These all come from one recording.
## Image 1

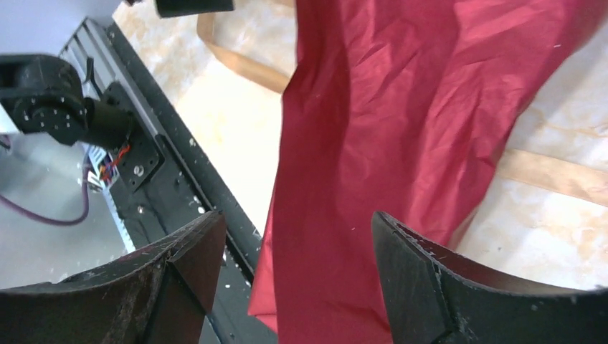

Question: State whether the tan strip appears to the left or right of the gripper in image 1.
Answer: right

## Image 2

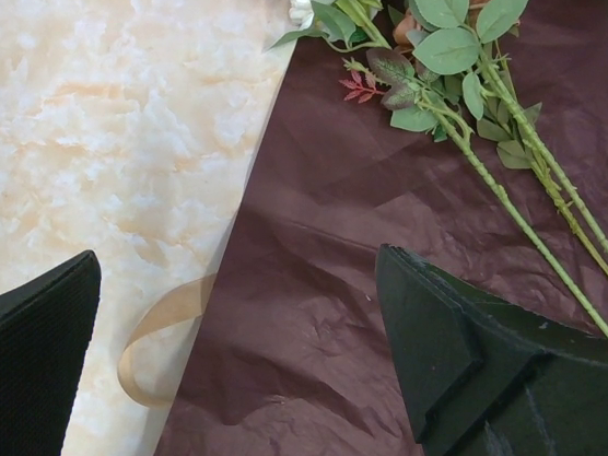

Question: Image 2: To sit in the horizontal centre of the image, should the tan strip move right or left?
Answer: right

